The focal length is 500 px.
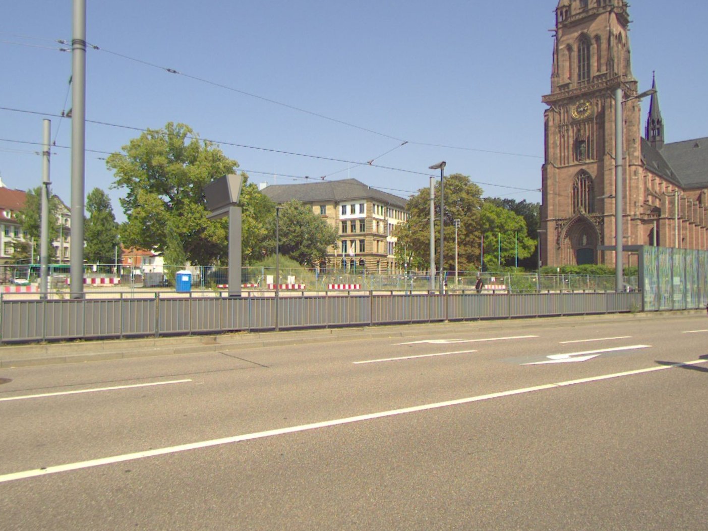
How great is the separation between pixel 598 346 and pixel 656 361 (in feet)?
5.81

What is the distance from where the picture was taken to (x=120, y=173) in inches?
2239

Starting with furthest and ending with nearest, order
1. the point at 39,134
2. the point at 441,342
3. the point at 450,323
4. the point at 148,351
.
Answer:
the point at 39,134 > the point at 450,323 > the point at 441,342 > the point at 148,351

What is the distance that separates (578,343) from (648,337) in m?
2.69

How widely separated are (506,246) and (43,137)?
73.4 metres

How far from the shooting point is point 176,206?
64.7 metres

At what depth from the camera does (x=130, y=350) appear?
9.28 metres

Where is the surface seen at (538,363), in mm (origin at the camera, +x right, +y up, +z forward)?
(2949, -1523, 8359)

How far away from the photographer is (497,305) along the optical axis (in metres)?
16.7

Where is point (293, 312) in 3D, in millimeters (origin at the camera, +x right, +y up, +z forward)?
(-1502, -1104, 12035)

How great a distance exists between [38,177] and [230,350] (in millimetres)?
13099

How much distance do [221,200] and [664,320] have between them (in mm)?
15895

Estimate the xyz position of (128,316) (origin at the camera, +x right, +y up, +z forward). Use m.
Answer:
(-4.64, -1.02, 9.81)

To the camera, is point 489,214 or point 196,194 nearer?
point 196,194

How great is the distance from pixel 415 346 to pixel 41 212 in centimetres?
1538

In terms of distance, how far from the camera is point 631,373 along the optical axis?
759 centimetres

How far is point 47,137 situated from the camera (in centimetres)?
1447

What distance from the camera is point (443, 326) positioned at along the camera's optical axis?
14.3 metres

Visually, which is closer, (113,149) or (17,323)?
(17,323)

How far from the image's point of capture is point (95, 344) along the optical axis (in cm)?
932

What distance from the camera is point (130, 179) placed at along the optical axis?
58.1m

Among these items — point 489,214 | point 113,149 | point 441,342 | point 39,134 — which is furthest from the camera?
point 489,214

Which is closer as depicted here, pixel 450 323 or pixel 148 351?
pixel 148 351
